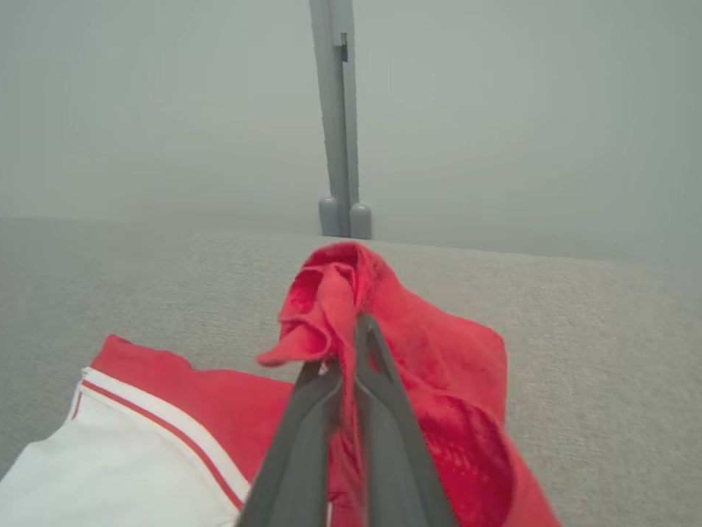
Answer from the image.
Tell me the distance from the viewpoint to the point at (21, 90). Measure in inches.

Roughly 26.7 inches.

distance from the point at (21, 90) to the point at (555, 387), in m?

Roughly 0.982 metres.

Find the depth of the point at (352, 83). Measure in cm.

Roughly 55.4 centimetres.

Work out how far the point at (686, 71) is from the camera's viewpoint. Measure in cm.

Roughly 45.2 centimetres.

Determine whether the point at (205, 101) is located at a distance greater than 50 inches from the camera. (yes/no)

No.

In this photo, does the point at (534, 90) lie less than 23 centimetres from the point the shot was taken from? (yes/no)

No.

